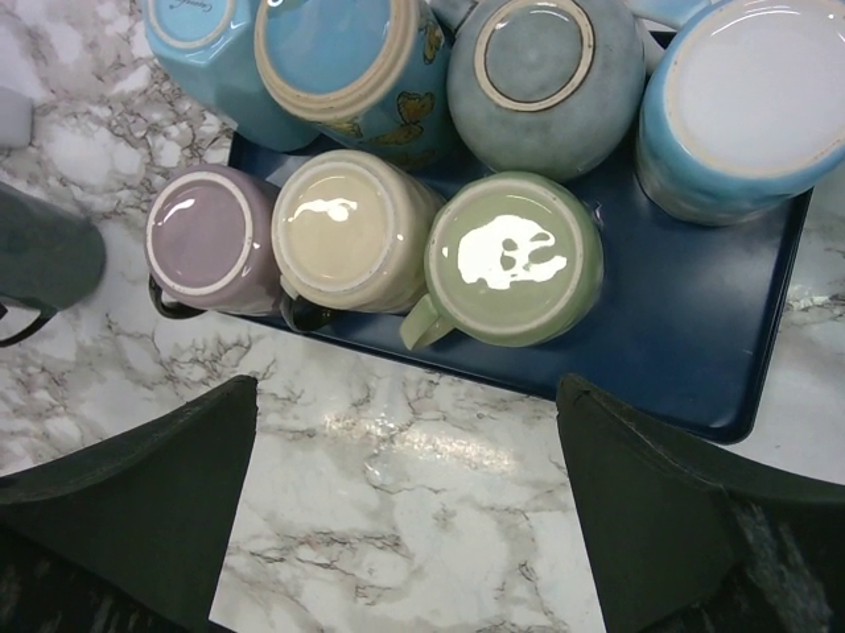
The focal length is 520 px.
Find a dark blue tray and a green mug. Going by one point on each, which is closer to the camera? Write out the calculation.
Dark blue tray: at (676, 339), depth: about 29.5 cm
Green mug: at (515, 260), depth: about 23.6 cm
Compare the depths: 23.6 < 29.5
Closer: green mug
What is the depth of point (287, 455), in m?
0.381
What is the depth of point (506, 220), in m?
0.237
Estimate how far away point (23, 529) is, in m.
0.063
